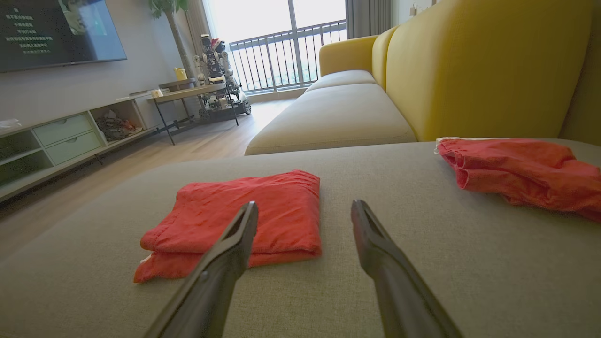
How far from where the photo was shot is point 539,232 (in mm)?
223

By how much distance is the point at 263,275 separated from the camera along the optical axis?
0.798ft

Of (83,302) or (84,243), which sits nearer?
(83,302)

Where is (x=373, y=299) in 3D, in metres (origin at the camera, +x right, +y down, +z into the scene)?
(0.064, 0.100, 0.204)

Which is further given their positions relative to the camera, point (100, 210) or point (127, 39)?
point (127, 39)

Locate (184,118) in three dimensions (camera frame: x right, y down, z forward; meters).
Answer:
(-1.495, -0.886, 2.951)

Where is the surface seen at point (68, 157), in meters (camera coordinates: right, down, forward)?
(-1.817, -0.234, 1.739)

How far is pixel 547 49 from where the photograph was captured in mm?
456

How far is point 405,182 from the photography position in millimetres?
334

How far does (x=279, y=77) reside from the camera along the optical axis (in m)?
3.908

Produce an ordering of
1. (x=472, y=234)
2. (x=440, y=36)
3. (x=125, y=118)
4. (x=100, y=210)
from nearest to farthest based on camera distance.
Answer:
(x=472, y=234), (x=100, y=210), (x=440, y=36), (x=125, y=118)

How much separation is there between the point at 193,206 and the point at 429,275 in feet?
0.945

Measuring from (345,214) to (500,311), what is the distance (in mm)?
169

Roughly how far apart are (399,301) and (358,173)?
327 mm

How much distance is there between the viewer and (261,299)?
0.734ft

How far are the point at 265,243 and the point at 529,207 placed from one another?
0.298 metres

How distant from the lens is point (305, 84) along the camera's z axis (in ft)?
12.643

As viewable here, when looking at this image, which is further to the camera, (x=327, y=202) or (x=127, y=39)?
(x=127, y=39)

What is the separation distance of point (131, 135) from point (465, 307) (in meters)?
2.859

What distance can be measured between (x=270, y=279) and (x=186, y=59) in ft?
12.490

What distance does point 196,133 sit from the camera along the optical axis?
261.1cm

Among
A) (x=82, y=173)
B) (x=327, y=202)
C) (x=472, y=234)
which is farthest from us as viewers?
(x=82, y=173)

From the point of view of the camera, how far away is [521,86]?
50.0 centimetres
